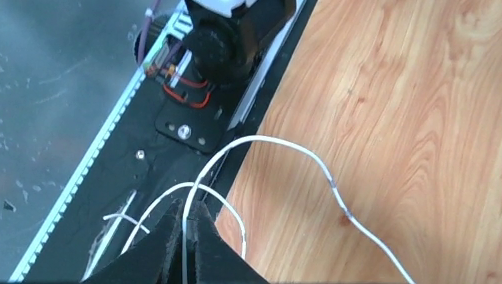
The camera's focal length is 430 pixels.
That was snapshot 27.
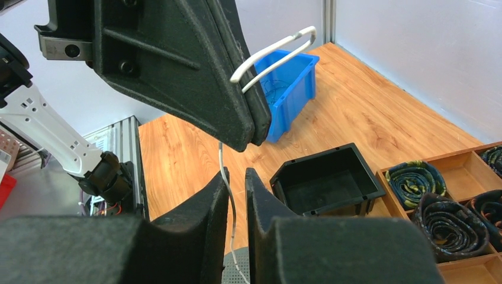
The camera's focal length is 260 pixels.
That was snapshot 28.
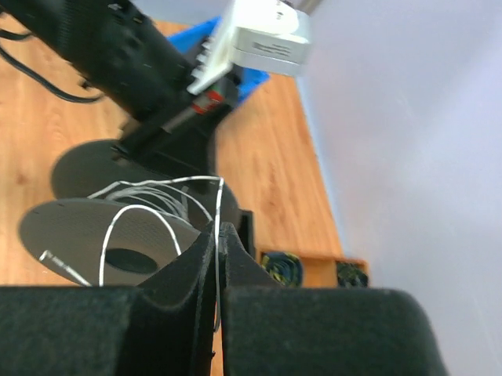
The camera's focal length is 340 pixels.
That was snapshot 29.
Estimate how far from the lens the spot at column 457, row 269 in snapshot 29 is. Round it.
The photo places the spot at column 457, row 269 in snapshot 29 at a depth of 22 inches.
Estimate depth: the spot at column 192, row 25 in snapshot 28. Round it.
The spot at column 192, row 25 in snapshot 28 has a depth from the camera of 4 inches.
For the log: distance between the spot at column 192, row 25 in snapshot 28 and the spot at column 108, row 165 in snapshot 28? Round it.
From the spot at column 192, row 25 in snapshot 28 to the spot at column 108, row 165 in snapshot 28 it is 21 inches.
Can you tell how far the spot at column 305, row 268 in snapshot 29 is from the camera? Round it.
The depth at the spot at column 305, row 268 in snapshot 29 is 27 inches.
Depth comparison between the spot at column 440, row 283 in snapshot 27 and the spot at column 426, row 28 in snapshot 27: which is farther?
Of the pair the spot at column 440, row 283 in snapshot 27 and the spot at column 426, row 28 in snapshot 27, the one farther out is the spot at column 426, row 28 in snapshot 27.
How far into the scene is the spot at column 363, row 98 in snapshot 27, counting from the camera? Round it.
The range from the camera to the spot at column 363, row 98 in snapshot 27 is 19 inches.
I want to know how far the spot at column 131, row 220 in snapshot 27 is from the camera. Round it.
The distance between the camera and the spot at column 131, row 220 in snapshot 27 comes out to 16 inches.
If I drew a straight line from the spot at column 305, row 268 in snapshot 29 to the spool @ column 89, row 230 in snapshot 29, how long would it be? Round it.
The segment joining the spot at column 305, row 268 in snapshot 29 and the spool @ column 89, row 230 in snapshot 29 has a length of 19 inches.
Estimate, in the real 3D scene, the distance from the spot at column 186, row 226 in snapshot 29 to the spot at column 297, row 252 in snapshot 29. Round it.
The distance of the spot at column 186, row 226 in snapshot 29 from the spot at column 297, row 252 in snapshot 29 is about 17 inches.
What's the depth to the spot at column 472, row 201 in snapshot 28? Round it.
The distance between the camera and the spot at column 472, row 201 in snapshot 28 comes out to 15 inches.
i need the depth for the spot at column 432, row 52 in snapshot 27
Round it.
The spot at column 432, row 52 in snapshot 27 sits 20 inches from the camera.
